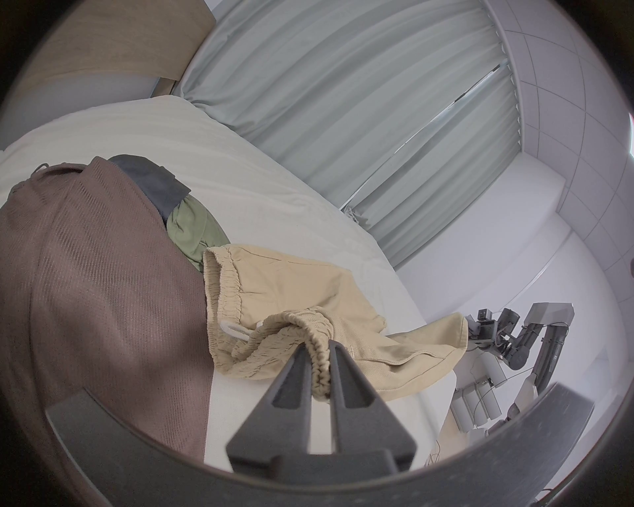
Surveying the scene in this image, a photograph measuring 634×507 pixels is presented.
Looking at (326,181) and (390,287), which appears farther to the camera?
(326,181)

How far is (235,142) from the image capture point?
691mm

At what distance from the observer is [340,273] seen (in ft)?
1.73

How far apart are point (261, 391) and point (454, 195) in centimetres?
224.9

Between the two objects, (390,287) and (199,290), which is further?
(390,287)

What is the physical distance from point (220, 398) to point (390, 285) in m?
0.96

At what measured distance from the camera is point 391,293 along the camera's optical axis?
2.737ft

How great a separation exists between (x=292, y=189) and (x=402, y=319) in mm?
789

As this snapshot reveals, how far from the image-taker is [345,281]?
0.52 m

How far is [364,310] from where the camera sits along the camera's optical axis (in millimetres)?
461

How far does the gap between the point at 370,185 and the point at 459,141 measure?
0.98 metres

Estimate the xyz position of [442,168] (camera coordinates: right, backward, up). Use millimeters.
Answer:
(1185, -1285, 802)

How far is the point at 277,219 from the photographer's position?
0.48 m

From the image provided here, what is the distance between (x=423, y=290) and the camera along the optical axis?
1.95m

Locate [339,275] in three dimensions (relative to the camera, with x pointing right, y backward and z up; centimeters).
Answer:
(6.7, -51.0, -6.6)

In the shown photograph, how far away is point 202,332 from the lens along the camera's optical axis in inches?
5.99

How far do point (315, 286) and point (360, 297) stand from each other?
7.82 inches

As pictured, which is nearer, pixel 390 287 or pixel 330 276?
pixel 330 276

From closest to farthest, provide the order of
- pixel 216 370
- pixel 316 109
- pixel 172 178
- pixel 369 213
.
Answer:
pixel 216 370
pixel 172 178
pixel 316 109
pixel 369 213

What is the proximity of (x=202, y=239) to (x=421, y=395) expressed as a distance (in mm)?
689

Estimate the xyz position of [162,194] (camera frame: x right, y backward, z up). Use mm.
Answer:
(-209, -176, 81)

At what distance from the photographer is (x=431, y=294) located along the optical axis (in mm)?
1883

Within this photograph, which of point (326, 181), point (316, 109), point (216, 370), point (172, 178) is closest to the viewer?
point (216, 370)
